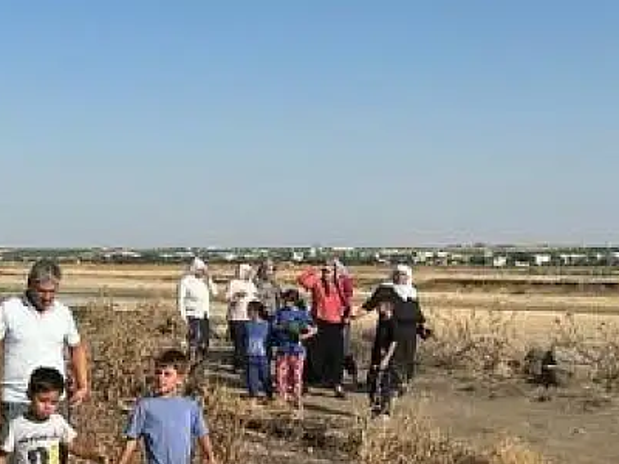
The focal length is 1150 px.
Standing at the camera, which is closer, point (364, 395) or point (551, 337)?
point (364, 395)

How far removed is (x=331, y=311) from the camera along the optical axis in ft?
54.0

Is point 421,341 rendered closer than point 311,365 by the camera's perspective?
No

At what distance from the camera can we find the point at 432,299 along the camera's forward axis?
5644cm

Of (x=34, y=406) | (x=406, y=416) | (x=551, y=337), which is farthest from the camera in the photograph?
(x=551, y=337)

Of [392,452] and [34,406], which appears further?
[392,452]

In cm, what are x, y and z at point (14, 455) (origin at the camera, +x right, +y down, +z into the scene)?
(-166, 127, 632)

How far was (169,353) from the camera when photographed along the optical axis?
7180 millimetres

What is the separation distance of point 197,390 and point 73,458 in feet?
14.0

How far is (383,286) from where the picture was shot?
15172mm

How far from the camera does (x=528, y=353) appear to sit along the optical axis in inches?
848

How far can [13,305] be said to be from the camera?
23.9 feet

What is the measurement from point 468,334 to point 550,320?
1645 cm

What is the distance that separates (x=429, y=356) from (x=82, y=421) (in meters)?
10.8

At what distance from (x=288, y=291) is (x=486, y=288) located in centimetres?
5243

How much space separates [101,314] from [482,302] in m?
29.2

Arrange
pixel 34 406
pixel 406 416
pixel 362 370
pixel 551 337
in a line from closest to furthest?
pixel 34 406
pixel 406 416
pixel 362 370
pixel 551 337

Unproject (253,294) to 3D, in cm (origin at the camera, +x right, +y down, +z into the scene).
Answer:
(-84, 92, 1690)

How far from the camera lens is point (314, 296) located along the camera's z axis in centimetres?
1662

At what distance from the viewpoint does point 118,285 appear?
67.1 meters

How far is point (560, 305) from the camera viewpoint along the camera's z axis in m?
50.9

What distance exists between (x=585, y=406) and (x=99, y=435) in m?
8.28

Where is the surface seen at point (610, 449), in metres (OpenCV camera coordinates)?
(3.58, 2.64, 14.50)
